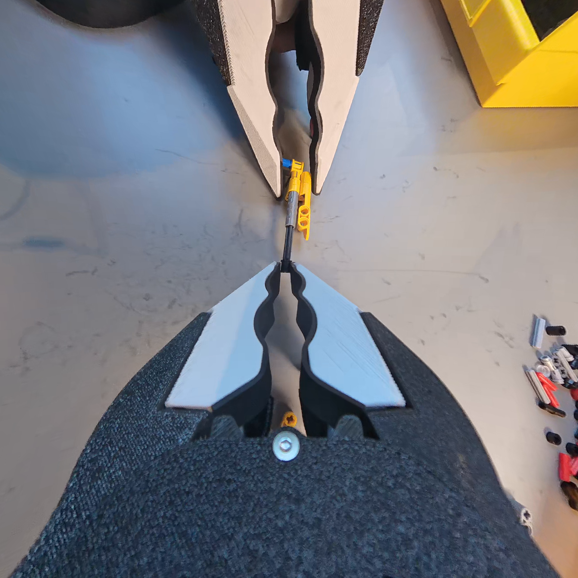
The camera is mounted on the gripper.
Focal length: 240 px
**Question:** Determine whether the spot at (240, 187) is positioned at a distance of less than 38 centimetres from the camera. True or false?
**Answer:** True

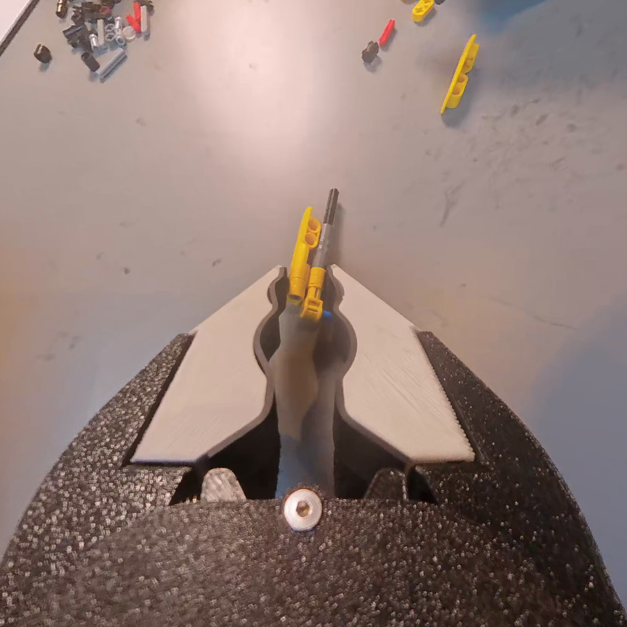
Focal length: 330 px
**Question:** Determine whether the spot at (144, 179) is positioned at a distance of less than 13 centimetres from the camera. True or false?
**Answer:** False

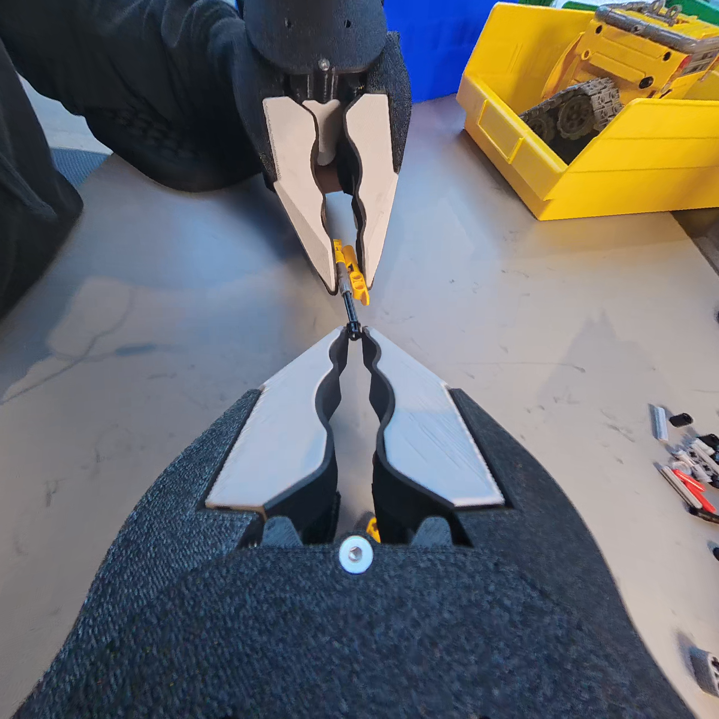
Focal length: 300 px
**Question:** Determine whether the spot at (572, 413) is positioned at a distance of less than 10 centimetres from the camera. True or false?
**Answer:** False

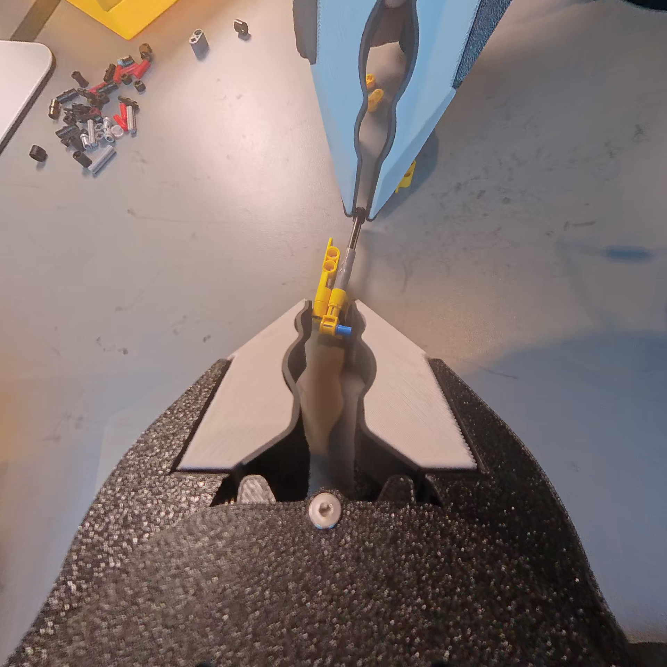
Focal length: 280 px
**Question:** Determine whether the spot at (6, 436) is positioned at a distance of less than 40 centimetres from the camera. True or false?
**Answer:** True

